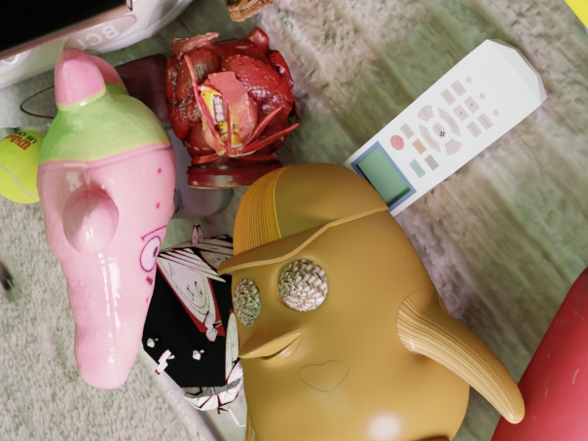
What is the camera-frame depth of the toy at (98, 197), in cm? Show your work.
Opposite edges: (111, 65), (92, 386)
Physical size parallel to the image plane ≈ 22.4 cm
Size in pixels = sqrt((111 - 92)^2 + (386 - 65)^2) = 322 px
Focal length ≈ 890 px
Distance = focal length * physical size / size in pixels = 890 * 22.4 / 322 = 61.9 cm
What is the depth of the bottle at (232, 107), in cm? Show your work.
Opposite edges: (214, 32), (214, 188)
Physical size parallel to the image plane ≈ 11.0 cm
Size in pixels = 188 - 32 = 156 px
Distance = focal length * physical size / size in pixels = 890 * 11.0 / 156 = 62.8 cm
